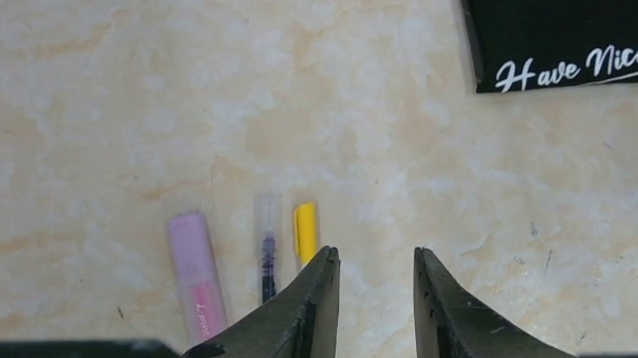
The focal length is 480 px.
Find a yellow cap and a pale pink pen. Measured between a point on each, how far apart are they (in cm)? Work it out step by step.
Yellow cap: at (303, 218), depth ≈ 33.0 cm
Pale pink pen: at (189, 236), depth ≈ 31.4 cm
Offset across the image ≈ 7.4 cm
Depth offset = 33.0 - 31.4 = 1.6 cm
Distance = sqrt(offset across the image^2 + depth offset^2) = sqrt(7.4^2 + 1.6^2) = 7.6 cm
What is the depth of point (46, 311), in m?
0.315
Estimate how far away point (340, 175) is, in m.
0.349
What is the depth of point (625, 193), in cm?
36.1
